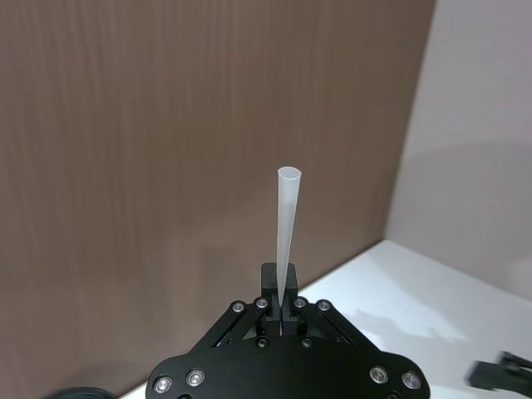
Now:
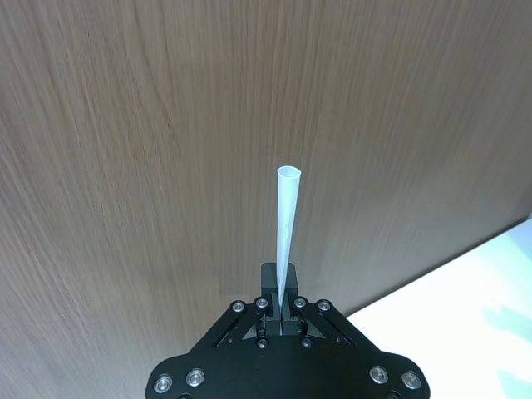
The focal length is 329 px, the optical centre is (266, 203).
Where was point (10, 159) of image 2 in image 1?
out of view
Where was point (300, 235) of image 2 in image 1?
[128, 245]
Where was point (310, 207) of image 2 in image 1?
[131, 217]
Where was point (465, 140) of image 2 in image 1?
[278, 162]
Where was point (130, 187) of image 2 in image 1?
out of view
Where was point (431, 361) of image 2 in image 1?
hidden
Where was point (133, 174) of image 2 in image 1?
out of view
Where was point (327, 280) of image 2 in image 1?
[176, 296]
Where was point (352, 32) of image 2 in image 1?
[131, 70]
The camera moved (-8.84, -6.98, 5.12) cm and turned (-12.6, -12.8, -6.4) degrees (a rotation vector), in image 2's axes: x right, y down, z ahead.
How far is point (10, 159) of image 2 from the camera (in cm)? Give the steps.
In image 1: out of view, so can't triangulate
Estimated depth ≈ 14.4 cm
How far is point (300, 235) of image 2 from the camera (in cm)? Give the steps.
In image 1: (128, 245)
Lens distortion: small
Corrected for the turn = (128, 245) rotated by (12.6, 12.8, 6.4) degrees = (209, 161)
Parallax in x = 209 - 300 = -91 px
Pixels from centre = 209 - 266 = -57 px
Depth = (focal length * move right - pixels from centre * move ahead) / parallax = (329 * (-8.84) - (-57) * 5.12) / (-91) = (-2908.36 - (-291.84)) / (-91) = -2616.52 / (-91) = 28.8 cm
